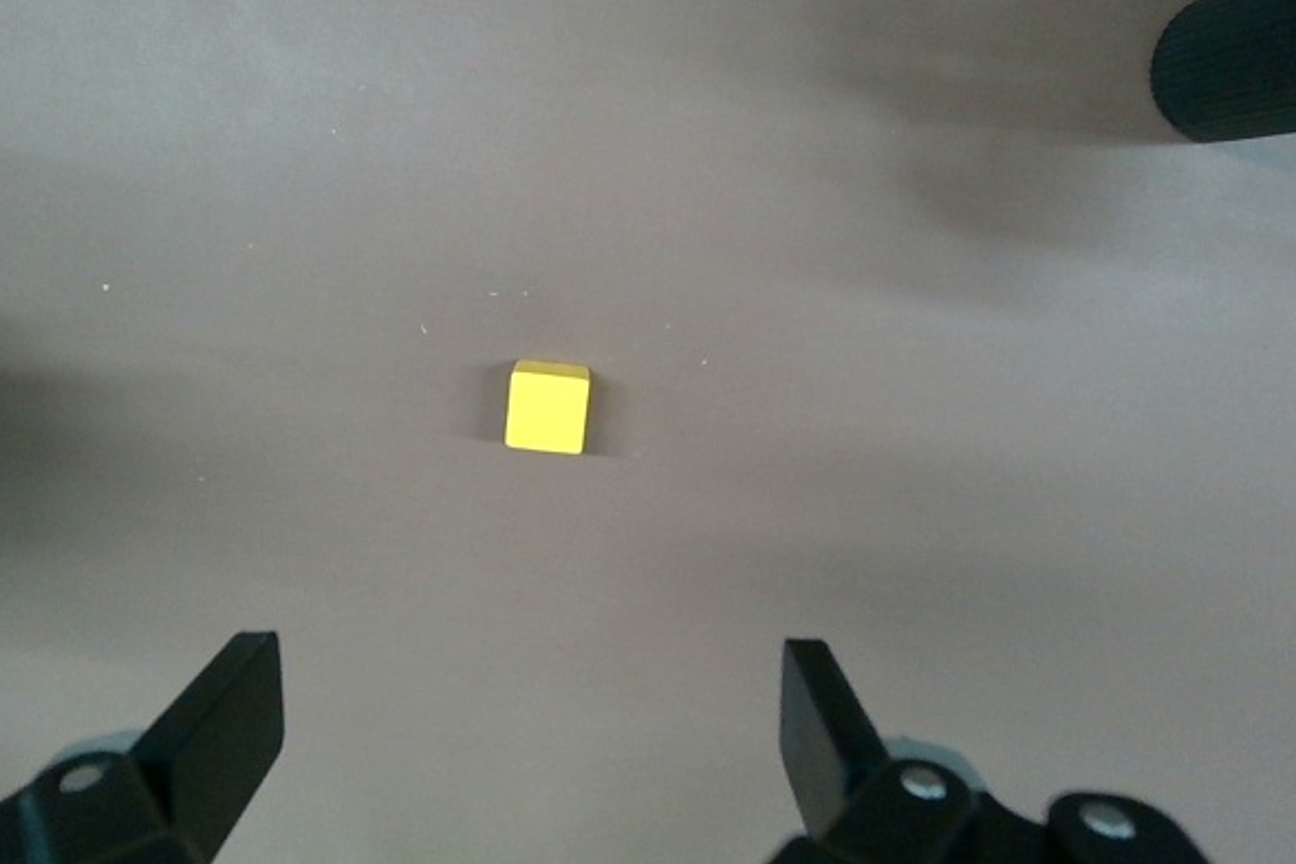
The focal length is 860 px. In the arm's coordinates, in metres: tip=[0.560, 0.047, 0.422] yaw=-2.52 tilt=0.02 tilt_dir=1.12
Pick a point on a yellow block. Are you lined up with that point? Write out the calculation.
Yellow block: pixel (549, 395)
Spot straight below the gripper: (582, 364)
Error right in the image ≈ -0.020 m
Error up in the image ≈ -0.013 m
Image right, in the arm's axes = (cos(yaw), sin(yaw)) = (cos(-2.52), sin(-2.52)) = (-0.813, -0.582)
Image up, in the arm's axes = (-sin(yaw), cos(yaw)) = (0.582, -0.813)
Move = error right · image right + error up · image up = -0.020 · (-0.813, -0.582) + (-0.013) · (0.582, -0.813) = (0.009, 0.022) m
New position = tip + move = (0.560, 0.047) + (0.009, 0.022) = (0.569, 0.069) m
Length of the move = √(0.009² + 0.022²) = 0.024 m
Lined up (within 0.02 m)? 0.024 ≥ 0.02, so no
